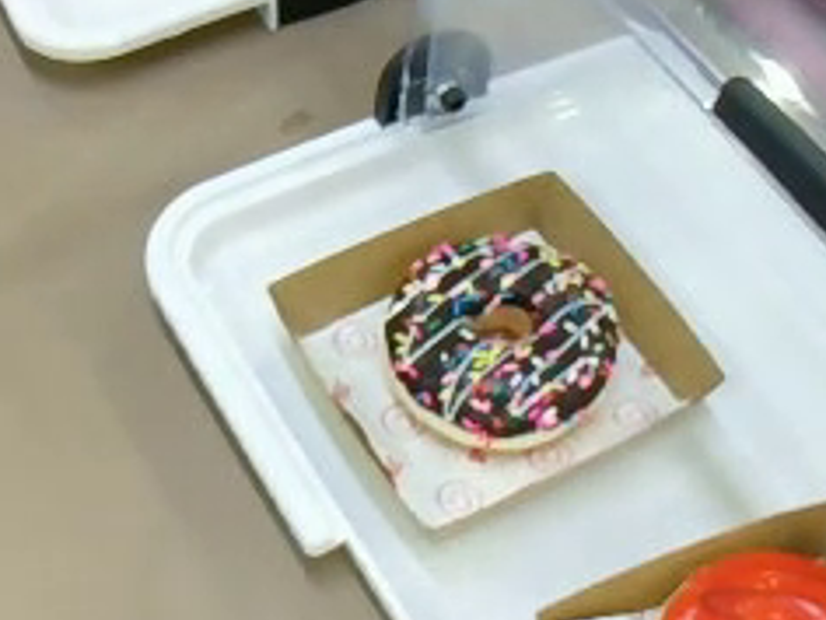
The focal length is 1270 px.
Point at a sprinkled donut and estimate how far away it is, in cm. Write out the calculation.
Location: (502, 327)
Opposite edges: (386, 343), (617, 343)
Size in pixels = 617 - 386 = 231 px
Real size: about 9.1 cm
Distance from the camera = focal length * real size / size in pixels = 1270 * 9.1 / 231 = 50.0 cm
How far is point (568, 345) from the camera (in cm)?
49.8
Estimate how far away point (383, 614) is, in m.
0.470
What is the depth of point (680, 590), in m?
0.452
